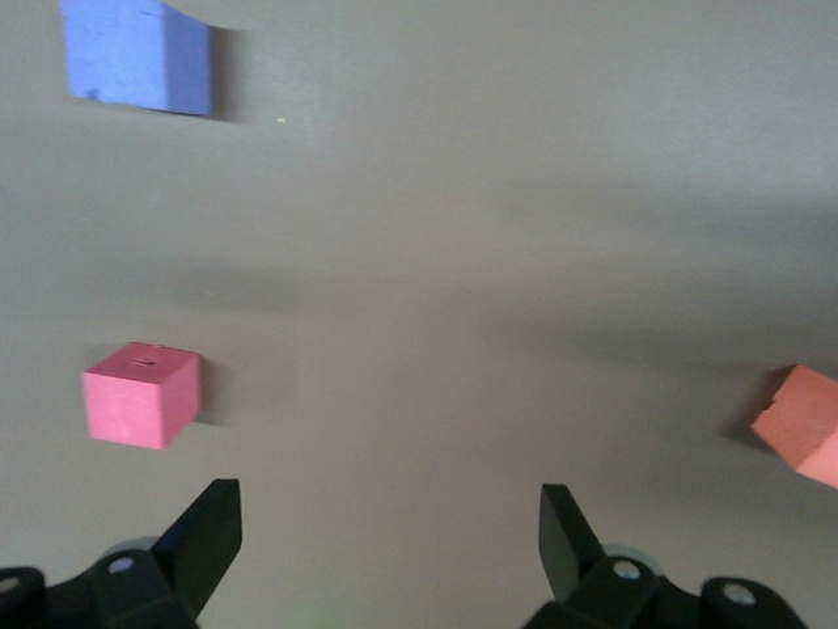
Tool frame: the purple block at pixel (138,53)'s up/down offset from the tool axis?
up by 0.209 m
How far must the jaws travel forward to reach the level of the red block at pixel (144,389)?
0.216 m
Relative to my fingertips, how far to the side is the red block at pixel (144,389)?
left by 0.200 m
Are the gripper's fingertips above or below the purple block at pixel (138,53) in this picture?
below
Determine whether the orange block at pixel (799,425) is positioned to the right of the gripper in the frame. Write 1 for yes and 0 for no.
1
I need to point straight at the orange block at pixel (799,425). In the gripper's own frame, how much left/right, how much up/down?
right by 0.291 m; down by 0.035 m
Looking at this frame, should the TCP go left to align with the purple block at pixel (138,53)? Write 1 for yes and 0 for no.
1
